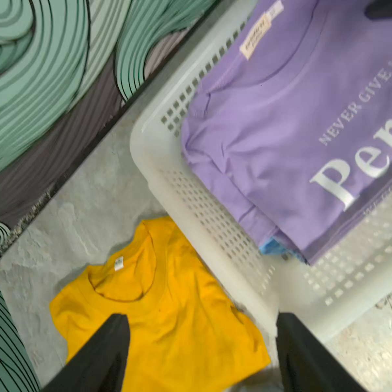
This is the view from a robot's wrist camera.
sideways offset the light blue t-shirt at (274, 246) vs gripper right 8.6 cm
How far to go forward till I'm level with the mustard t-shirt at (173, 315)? 14.0 cm
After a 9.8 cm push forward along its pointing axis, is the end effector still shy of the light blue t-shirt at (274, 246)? yes
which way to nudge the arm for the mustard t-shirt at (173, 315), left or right left
